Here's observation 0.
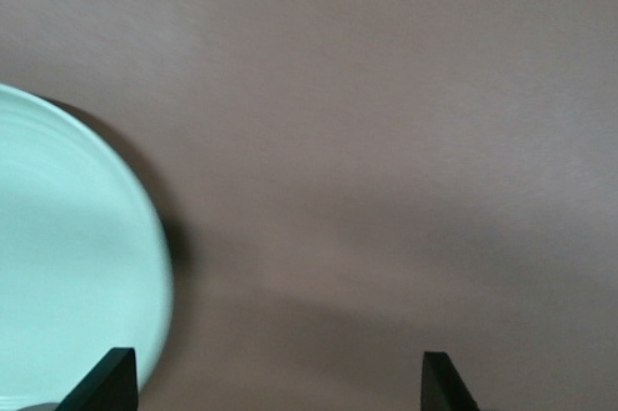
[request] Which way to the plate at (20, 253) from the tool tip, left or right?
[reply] left
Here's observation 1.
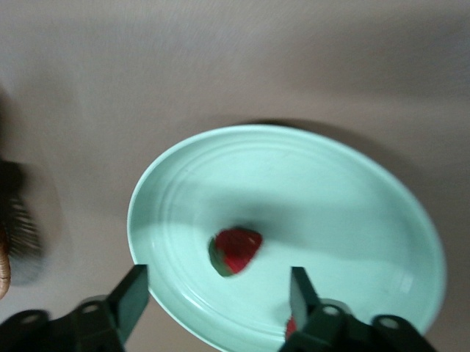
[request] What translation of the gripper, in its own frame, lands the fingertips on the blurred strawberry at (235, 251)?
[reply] 0.9 centimeters right / 1.3 centimeters up / 2.3 centimeters forward
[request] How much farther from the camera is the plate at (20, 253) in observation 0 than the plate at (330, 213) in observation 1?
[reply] 7.9 centimeters
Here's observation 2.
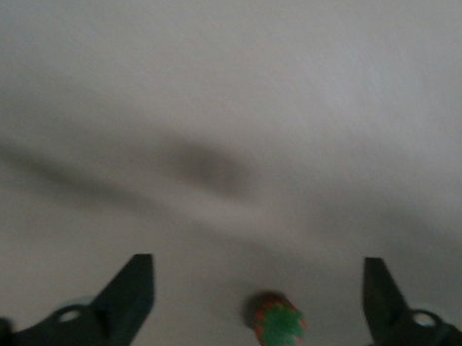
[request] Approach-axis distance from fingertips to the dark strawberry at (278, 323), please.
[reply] 5.8 centimeters
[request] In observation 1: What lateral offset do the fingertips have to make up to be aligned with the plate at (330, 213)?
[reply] 6.9 centimeters right
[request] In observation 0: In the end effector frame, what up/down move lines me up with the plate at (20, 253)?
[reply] 2.4 centimeters up
